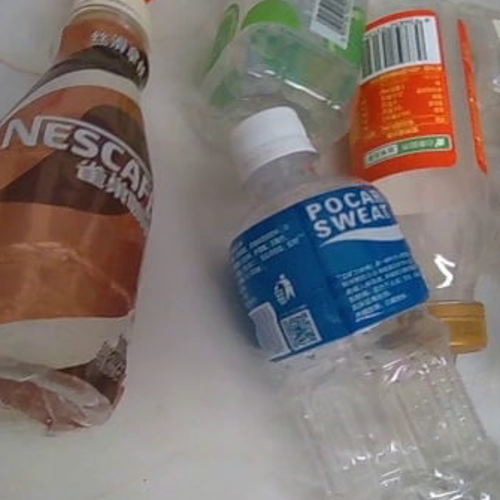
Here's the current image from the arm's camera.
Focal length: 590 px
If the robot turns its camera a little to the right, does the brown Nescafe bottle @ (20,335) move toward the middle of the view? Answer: no
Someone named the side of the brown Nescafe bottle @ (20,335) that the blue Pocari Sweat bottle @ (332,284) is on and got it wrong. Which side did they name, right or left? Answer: left
